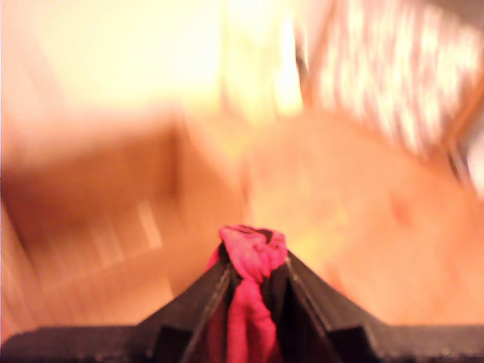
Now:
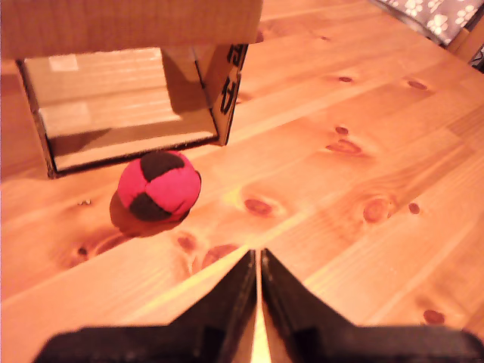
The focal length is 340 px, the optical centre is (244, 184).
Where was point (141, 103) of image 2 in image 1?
[143, 293]
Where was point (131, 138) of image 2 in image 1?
hidden
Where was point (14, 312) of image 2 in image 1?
out of view
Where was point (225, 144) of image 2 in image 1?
hidden
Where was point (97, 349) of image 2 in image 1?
on the gripper
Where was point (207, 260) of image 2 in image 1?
out of view
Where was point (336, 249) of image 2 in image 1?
out of view
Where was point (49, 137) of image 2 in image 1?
hidden
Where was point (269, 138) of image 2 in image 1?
hidden
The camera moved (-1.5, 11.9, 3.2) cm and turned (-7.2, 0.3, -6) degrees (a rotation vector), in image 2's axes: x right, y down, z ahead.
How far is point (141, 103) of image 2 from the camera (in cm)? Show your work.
Same point in image 1: (143, 293)
Lens distortion: small
With the camera's turn undone = (143, 293) rotated by (7.2, -0.3, 6) degrees = (136, 237)
Parallax in y = 237 - 103 = 134 px
Pixels from centre = 237 - 184 = 53 px
Depth = (focal length * move down - pixels from centre * move ahead) / parallax = (340 * 11.9 - 53 * 3.2) / 134 = (4046 - 169.6) / 134 = 3876.4 / 134 = 28.9 cm
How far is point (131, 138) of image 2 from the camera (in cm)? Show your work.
Same point in image 1: hidden, so can't triangulate
Depth ≈ 28.5 cm
